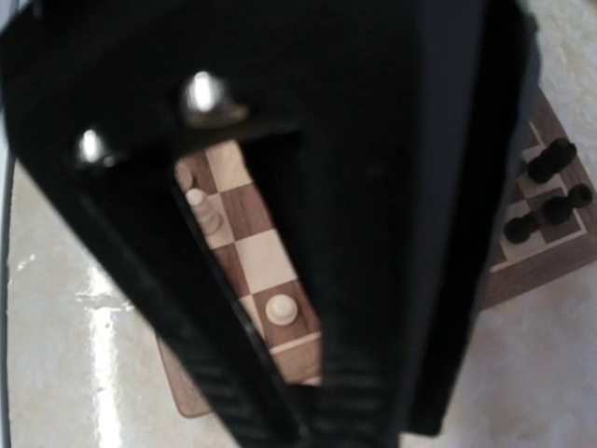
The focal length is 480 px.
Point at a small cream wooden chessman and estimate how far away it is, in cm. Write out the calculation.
Location: (281, 307)
Endpoints: (266, 309), (298, 309)
Size in the image = 298 - 266 = 32 px
True size ~ 1.7 cm
Depth = focal length * true size / size in the image = 480 * 1.7 / 32 = 25.5 cm
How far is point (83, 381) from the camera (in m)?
0.257
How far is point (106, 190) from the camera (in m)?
0.064
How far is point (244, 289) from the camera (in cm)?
25.3
